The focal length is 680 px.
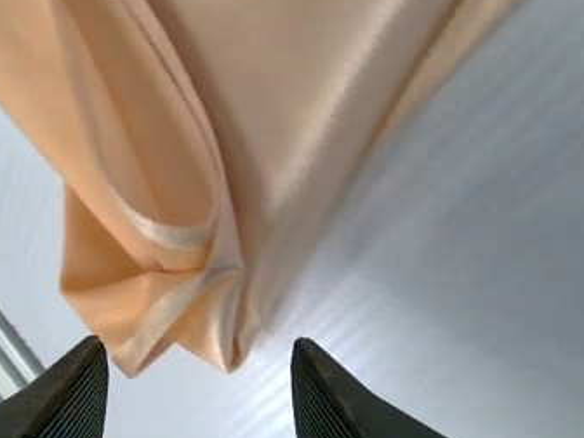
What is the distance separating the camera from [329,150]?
6.28 inches

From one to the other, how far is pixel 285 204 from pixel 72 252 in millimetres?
73

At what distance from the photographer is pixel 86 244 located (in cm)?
19.8

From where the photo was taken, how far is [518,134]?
0.450 ft

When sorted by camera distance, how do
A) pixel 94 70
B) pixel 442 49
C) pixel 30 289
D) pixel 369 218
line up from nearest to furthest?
pixel 442 49, pixel 369 218, pixel 94 70, pixel 30 289

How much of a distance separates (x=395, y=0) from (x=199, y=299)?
88 mm

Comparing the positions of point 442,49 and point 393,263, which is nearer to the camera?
point 442,49

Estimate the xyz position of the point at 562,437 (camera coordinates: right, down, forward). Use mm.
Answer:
(58, 48, 152)

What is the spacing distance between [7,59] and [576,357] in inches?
6.68

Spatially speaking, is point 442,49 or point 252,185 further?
point 252,185

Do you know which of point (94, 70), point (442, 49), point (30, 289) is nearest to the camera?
point (442, 49)

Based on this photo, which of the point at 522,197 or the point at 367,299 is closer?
the point at 522,197

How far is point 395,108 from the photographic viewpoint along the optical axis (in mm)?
148

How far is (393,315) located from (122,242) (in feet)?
0.249

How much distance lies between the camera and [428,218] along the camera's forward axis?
0.503 feet

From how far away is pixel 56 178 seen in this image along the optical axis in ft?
0.736

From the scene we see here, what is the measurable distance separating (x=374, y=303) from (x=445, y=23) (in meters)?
0.066

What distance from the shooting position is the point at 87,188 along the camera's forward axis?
18.9 centimetres

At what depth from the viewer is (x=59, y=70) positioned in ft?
0.616

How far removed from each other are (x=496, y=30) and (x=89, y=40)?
0.106m

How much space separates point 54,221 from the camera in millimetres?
233

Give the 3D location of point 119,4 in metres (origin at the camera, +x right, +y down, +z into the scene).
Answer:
(-0.045, -0.056, 0.178)

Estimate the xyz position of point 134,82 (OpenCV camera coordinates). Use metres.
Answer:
(-0.042, -0.037, 0.182)
